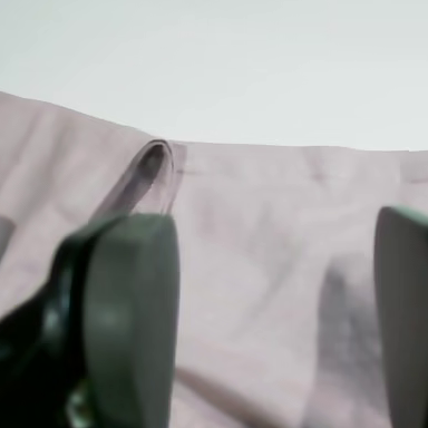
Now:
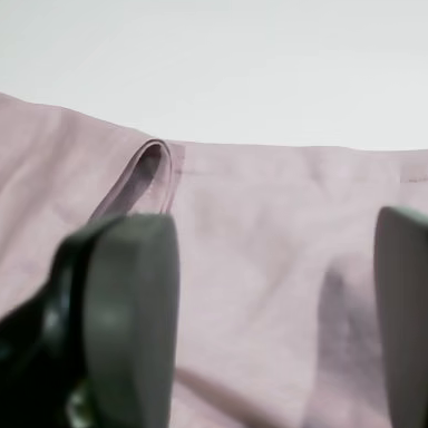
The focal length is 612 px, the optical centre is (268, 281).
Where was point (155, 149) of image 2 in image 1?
[157, 149]
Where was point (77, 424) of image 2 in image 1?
on the gripper
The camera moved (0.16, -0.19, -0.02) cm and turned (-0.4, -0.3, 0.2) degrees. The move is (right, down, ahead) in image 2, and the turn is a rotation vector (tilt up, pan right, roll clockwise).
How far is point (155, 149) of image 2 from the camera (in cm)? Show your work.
In image 1: (157, 149)
Lens distortion: small
With the camera's turn undone = (157, 149) rotated by (0.4, 0.3, -0.2) degrees = (160, 145)
Disparity in x = 160 - 155 = 5 px, too small to triangulate
Estimated depth: about 27.2 cm
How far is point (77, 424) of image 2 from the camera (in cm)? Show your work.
In image 1: it moves with the camera, so can't triangulate
Estimated depth: about 8.7 cm
